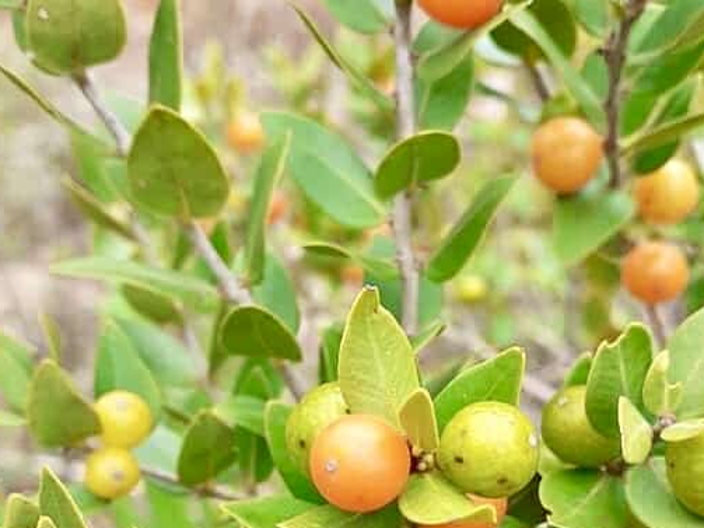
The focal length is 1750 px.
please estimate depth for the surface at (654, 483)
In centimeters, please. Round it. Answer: 22
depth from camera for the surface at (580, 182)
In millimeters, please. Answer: 272
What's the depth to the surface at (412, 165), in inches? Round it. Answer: 10
